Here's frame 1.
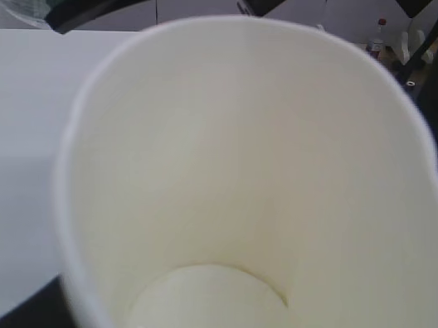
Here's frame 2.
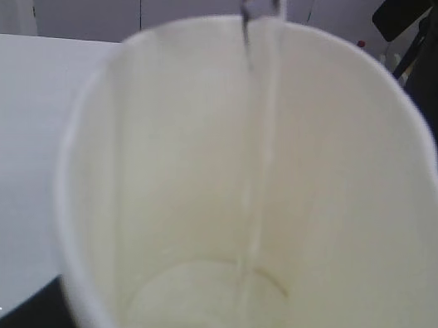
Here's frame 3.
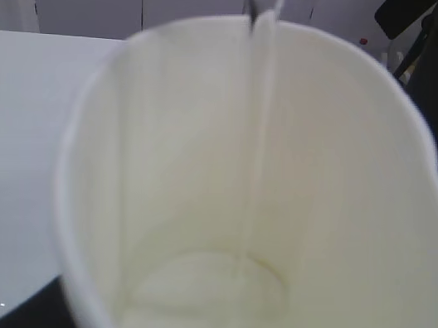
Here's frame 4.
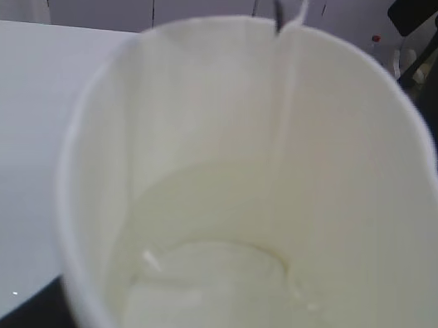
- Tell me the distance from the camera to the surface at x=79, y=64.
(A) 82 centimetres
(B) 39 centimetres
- B
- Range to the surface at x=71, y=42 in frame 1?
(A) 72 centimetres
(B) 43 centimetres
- B
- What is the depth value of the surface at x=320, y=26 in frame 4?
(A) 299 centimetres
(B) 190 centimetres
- B
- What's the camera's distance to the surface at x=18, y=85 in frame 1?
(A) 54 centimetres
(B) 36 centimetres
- B
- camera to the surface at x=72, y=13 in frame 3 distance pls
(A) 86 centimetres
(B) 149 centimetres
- B
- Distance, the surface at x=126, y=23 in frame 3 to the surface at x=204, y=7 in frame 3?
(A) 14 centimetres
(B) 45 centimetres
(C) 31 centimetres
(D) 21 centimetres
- C
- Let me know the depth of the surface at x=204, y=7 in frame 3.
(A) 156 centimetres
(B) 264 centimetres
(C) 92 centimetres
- A
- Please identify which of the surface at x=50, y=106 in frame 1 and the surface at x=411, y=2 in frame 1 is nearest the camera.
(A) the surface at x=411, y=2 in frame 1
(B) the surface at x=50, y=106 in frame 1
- B
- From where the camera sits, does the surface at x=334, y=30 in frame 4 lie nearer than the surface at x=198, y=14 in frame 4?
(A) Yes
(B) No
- B
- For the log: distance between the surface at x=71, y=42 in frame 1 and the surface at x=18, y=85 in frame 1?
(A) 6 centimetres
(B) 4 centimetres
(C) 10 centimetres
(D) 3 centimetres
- C
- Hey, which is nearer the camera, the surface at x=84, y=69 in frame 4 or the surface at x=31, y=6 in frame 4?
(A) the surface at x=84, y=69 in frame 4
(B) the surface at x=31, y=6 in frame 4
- A
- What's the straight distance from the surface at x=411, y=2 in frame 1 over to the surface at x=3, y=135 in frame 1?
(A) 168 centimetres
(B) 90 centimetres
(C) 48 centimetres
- A
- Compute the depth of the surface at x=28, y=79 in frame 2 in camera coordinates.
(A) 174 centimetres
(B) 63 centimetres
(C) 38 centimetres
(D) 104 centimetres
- C
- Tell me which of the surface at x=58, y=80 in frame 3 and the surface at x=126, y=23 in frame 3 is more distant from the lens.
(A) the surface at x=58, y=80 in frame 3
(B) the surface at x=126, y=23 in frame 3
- B
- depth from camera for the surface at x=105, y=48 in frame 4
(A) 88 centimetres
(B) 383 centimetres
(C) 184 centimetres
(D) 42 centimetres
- D
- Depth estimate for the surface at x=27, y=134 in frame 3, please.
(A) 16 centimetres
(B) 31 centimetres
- B
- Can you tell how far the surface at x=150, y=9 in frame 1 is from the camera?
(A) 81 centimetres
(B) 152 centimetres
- B
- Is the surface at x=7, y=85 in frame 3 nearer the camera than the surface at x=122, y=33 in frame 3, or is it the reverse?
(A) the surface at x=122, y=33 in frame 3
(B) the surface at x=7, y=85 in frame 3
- B
